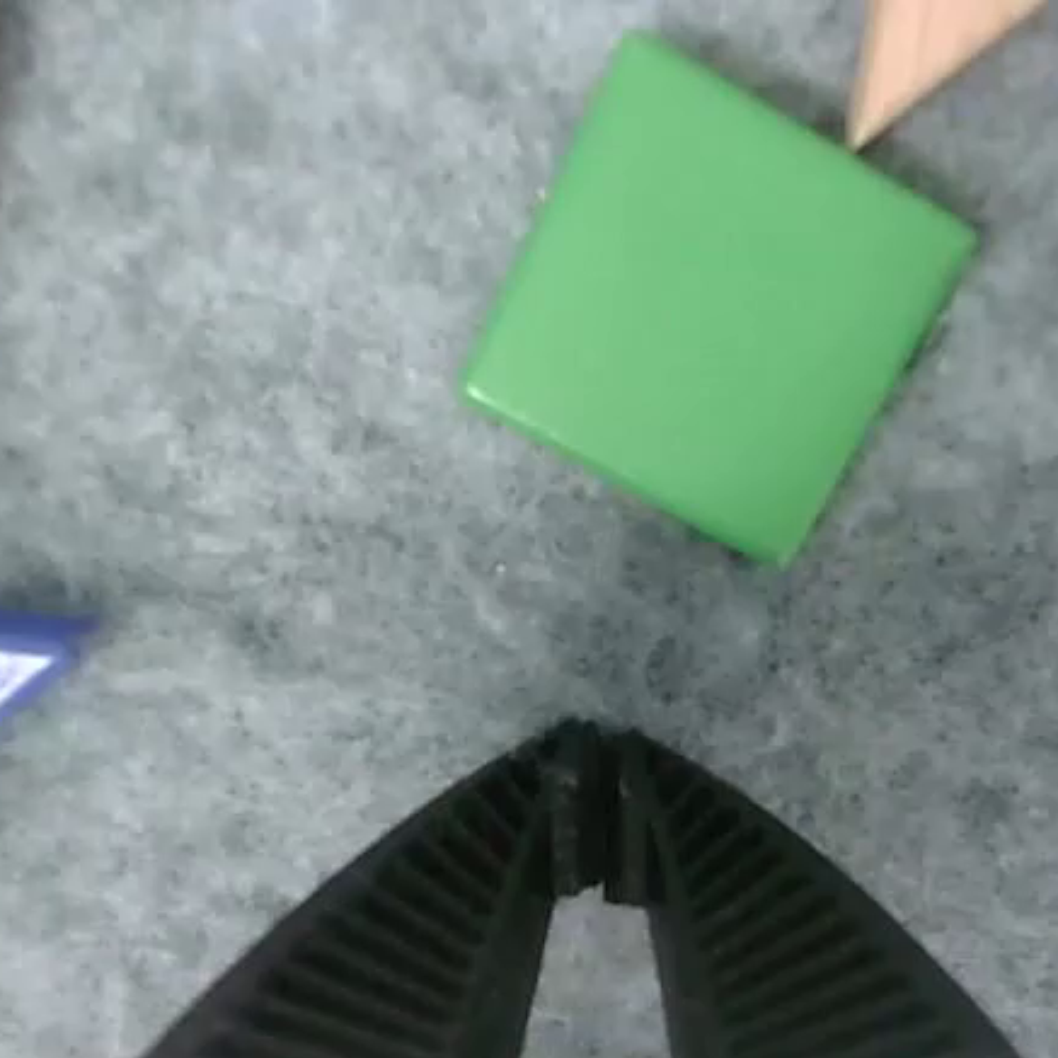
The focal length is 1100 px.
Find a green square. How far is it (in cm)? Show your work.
Location: (722, 291)
Edge pixels: (610, 478), (808, 128)
Span in the image = √((808 − 610)² + (478 − 128)²) = 402 px
Actual span ≈ 3.4 cm
Distance = focal length × actual span ÷ span in the image = 1100 × 3.4 ÷ 402 = 9.3 cm
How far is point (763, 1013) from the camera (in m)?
0.084
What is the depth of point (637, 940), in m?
0.121
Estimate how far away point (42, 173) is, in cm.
10.0
